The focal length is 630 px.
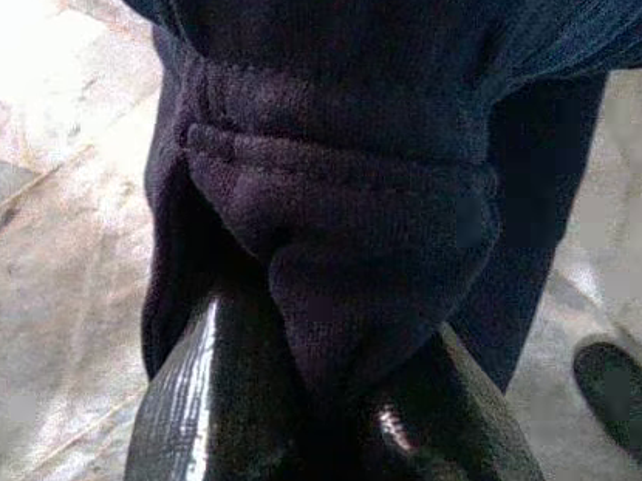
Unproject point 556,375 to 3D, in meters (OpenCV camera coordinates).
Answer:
(0.254, 0.146, 0.712)

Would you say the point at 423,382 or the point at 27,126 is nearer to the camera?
the point at 423,382

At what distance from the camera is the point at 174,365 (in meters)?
0.06

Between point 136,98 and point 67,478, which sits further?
point 136,98

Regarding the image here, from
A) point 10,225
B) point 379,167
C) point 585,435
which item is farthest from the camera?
point 10,225

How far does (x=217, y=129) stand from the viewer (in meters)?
0.07

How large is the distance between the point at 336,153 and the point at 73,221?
0.79m

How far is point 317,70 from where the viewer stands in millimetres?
62

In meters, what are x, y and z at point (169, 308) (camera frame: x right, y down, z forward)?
(-0.021, 0.009, 0.084)

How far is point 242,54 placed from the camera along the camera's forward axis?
0.213 feet

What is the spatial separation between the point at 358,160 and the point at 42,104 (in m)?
0.88

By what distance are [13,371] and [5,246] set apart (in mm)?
162

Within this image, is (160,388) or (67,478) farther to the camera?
(67,478)

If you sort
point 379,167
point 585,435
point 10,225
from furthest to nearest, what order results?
point 10,225
point 585,435
point 379,167

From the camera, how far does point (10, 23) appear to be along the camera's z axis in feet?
2.84

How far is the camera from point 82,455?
720mm

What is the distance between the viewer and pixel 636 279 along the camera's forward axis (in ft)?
2.44

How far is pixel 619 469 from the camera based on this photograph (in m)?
0.68

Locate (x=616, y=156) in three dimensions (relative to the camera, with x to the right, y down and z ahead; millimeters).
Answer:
(359, -103, 797)

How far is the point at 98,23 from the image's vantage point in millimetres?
855

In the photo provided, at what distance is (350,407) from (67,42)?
91.7cm

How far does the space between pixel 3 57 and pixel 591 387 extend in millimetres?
862
